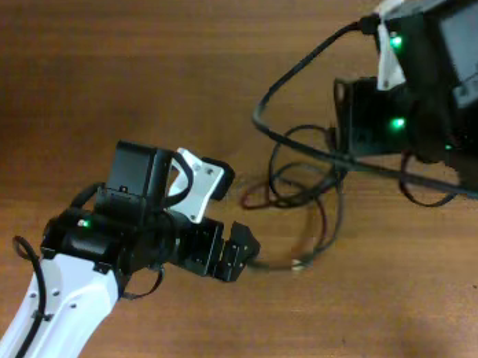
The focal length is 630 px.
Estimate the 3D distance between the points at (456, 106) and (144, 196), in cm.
31.8
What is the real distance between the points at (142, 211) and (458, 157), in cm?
32.3
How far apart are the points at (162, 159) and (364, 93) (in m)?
0.223
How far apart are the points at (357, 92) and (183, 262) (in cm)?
30.7
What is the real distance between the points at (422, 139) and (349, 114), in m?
0.073
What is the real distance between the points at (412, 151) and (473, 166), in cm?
10.9
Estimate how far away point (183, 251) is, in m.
0.689
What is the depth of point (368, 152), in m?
0.534
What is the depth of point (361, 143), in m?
0.529
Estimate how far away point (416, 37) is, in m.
0.418
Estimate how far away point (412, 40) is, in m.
0.420
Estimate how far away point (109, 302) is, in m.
0.542
